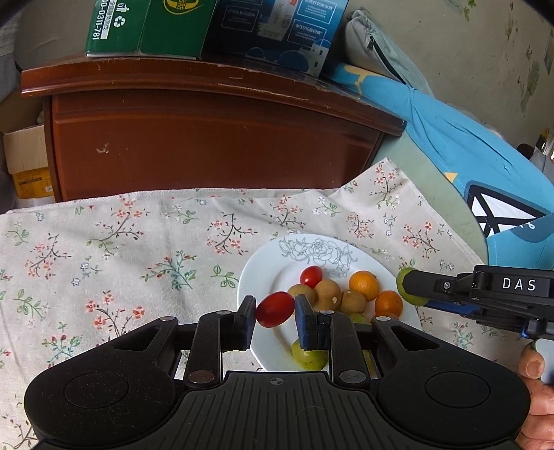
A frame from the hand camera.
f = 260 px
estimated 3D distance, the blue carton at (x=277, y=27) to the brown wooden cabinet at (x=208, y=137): 0.307 m
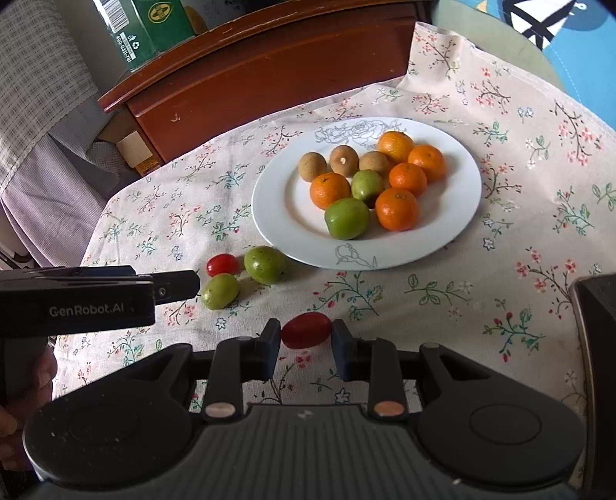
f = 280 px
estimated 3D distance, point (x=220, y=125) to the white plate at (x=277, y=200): 0.212 m
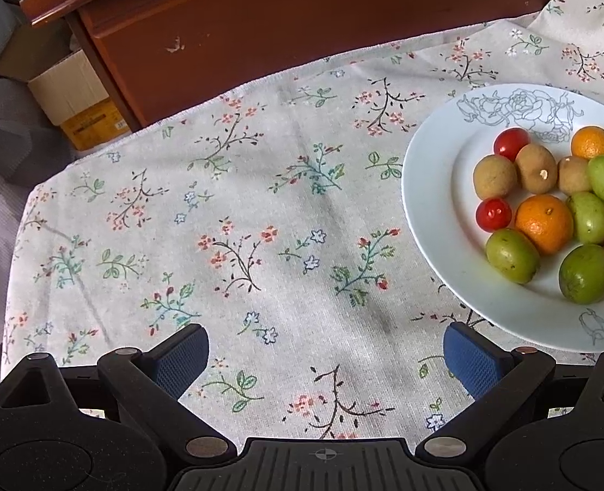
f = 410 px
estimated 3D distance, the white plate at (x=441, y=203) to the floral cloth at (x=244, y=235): 0.120 m
